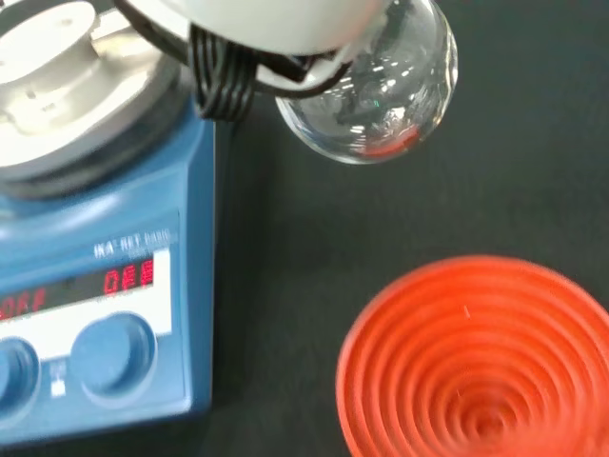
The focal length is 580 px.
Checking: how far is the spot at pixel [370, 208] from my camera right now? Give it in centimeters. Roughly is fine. About 33cm.
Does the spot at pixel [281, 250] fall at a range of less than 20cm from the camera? No.
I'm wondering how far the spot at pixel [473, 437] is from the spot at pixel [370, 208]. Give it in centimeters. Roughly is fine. About 14cm.
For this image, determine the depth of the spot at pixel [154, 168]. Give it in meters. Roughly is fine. About 0.32m.
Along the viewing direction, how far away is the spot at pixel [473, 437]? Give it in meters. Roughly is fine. About 0.22m.
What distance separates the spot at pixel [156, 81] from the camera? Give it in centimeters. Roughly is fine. About 32cm.
